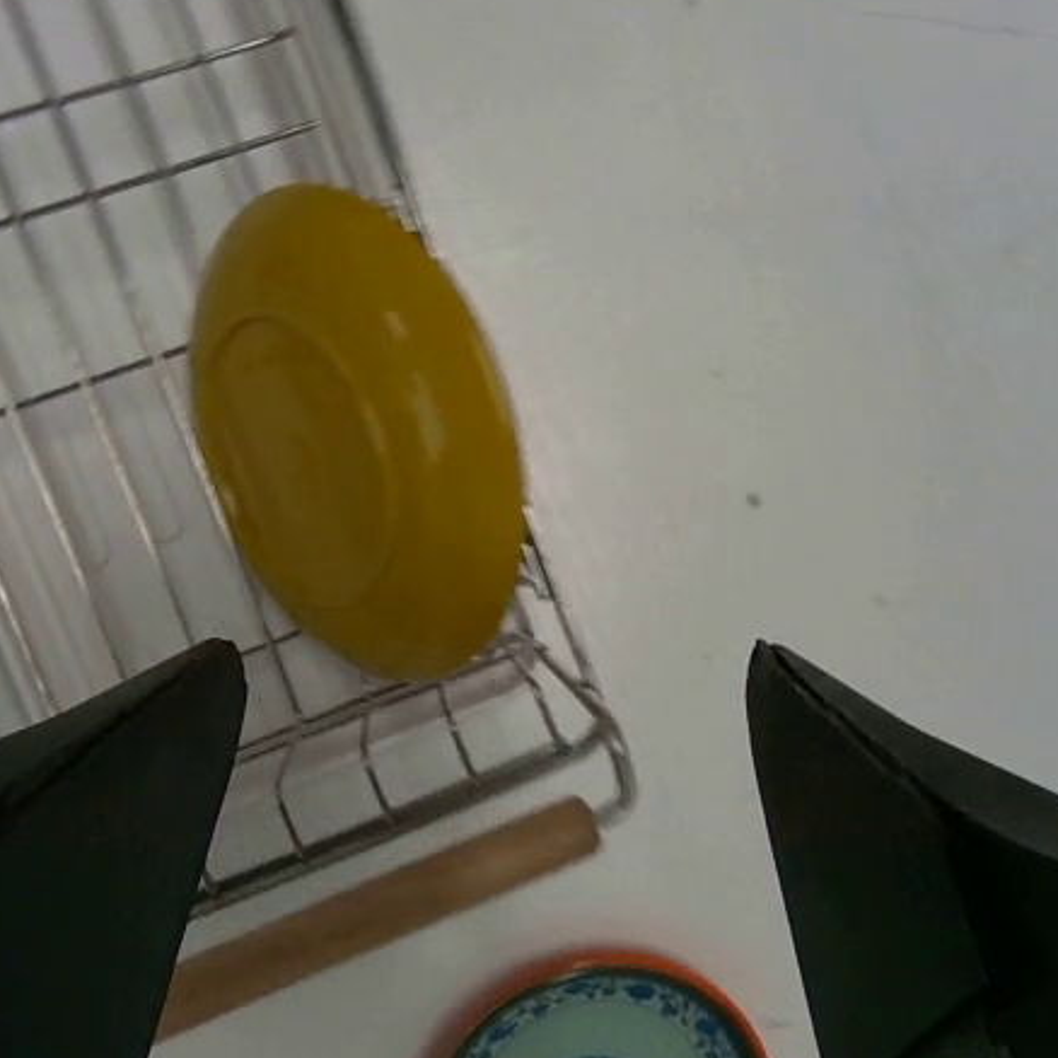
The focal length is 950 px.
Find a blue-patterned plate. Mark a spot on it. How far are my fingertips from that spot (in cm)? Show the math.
Where the fingertips would meet: pixel (494, 663), depth: about 14.9 cm
Blue-patterned plate: pixel (607, 1044), depth: about 39.9 cm
Ahead = object depth - fingertip depth = 39.9 - 14.9 = 25.0 cm
Right of the fingertips: about 3.7 cm
Down from the fingertips: about 19.0 cm
Straight-line distance = sqrt(ahead^2 + right^2 + down^2) = sqrt(25.0^2 + 3.7^2 + 19.0^2) = 31.6 cm
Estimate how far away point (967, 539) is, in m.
0.419
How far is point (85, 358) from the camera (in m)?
0.353
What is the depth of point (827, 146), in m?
0.399
